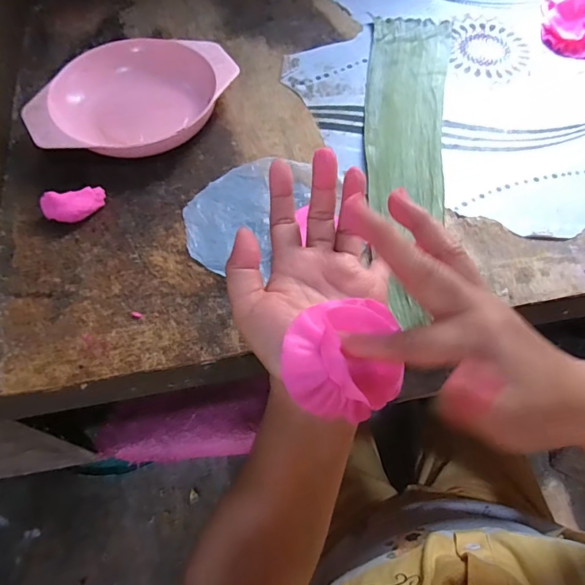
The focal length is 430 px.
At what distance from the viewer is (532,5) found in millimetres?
524

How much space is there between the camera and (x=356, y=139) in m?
0.431

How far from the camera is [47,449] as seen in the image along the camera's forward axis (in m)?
0.498

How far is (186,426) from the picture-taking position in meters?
0.584

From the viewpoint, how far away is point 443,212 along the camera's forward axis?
1.217ft

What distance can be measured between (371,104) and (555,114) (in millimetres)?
183

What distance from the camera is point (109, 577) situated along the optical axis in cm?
90.7

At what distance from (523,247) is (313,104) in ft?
0.825

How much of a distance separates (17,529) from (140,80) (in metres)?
0.983

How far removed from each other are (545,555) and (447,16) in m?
0.556

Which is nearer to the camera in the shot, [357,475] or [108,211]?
[108,211]

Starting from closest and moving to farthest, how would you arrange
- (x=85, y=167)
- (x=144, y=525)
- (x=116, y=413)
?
(x=85, y=167) < (x=116, y=413) < (x=144, y=525)

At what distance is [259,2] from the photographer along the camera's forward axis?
0.562 meters

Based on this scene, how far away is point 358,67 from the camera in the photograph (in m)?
0.486

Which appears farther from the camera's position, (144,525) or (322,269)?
(144,525)

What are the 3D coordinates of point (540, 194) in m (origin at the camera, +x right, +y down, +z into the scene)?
(0.225, -0.087, 0.382)

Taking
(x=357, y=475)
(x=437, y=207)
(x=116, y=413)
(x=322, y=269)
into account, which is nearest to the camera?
(x=322, y=269)

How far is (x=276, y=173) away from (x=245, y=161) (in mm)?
162

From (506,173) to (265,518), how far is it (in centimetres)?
35.4

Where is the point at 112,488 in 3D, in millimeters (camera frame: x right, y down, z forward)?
(-402, 451, 991)

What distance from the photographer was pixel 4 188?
0.424m

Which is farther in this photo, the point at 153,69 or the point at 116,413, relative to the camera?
the point at 116,413

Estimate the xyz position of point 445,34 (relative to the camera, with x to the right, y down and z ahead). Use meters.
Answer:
(0.173, -0.280, 0.505)
